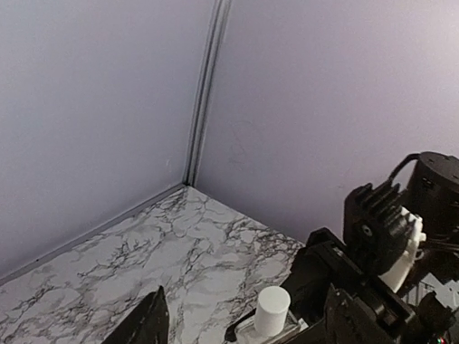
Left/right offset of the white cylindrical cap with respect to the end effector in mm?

Right by 13 mm

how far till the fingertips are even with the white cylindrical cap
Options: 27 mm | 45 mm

27 mm

